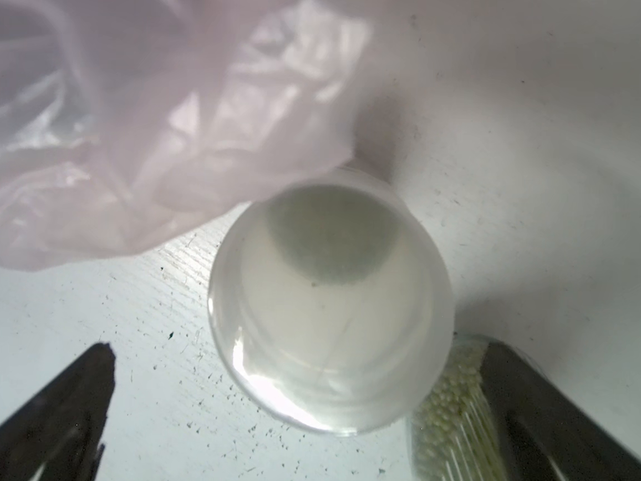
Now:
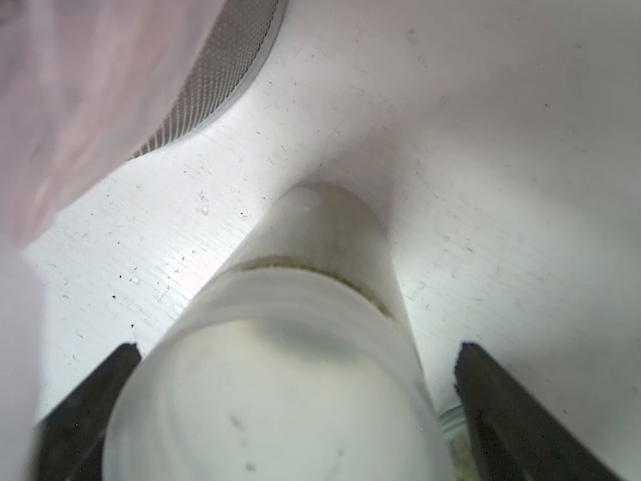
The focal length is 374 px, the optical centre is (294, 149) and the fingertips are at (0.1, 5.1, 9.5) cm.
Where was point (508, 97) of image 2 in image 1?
[491, 73]
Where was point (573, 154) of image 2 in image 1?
[541, 121]
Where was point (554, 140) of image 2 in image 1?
[526, 109]
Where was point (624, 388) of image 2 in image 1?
[579, 318]
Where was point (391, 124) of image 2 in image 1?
[394, 95]
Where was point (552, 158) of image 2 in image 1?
[525, 124]
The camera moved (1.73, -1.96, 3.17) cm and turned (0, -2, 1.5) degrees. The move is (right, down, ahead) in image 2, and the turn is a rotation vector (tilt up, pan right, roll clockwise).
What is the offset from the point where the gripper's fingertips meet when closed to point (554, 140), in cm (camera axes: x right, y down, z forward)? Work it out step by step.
In image 1: (526, 109)
Lens distortion: small, but non-square pixels can throw off triangulation
Depth by eye ≈ 17.5 cm
Right of the camera = (x − centre x) × depth ÷ focal length = (554 − 294) × 17.5 ÷ 374 = 12.2 cm
Down from the camera = (y − centre y) × depth ÷ focal length = (140 − 149) × 17.5 ÷ 374 = -0.4 cm
Offset = (right, down, depth) − fingertips = (12.2, -0.4, 17.5) − (0.1, 5.1, 9.5) = (12.1, -5.5, 8.0) cm
Would closing now pinch that exact spot? no
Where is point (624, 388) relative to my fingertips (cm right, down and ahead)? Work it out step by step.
In image 1: (579, 318)
Lens distortion: small
Corrected for the turn = (579, 318) rotated by (0, 2, -1.5) degrees = (605, 315)
Parallax in y = 315 − 388 = -73 px
Pixels from centre = 315 − 149 = 166 px
Depth = (focal length × move down − pixels from centre × move ahead) ÷ parallax = (374 × (-1.96) − 166 × 3.17) ÷ (-73) = (-733.04 − 526.22) ÷ (-73) = -1259.26 ÷ (-73) = 17.3 cm
Right of the camera ≈ 15.3 cm
Down from the camera ≈ 10.3 cm
Offset = (right, down, depth) − fingertips = (15.3, 10.3, 17.3) − (0.1, 5.1, 9.5) = (15.2, 5.2, 7.8) cm
Would closing now pinch that exact spot? no
